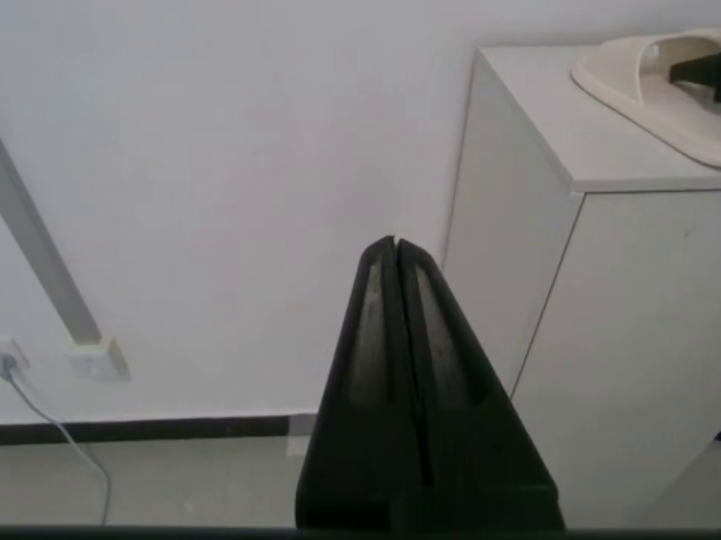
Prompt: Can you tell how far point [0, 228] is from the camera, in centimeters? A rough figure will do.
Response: I'd say 59 cm.

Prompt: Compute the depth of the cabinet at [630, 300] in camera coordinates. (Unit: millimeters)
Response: About 341 mm.

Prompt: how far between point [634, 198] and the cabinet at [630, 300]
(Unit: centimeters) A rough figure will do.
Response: Straight line: 9 cm.

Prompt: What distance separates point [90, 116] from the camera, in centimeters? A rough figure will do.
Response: Approximately 50 cm.

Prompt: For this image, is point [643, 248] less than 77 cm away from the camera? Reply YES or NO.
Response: YES

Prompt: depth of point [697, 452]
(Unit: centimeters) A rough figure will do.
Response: I'd estimate 52 cm.

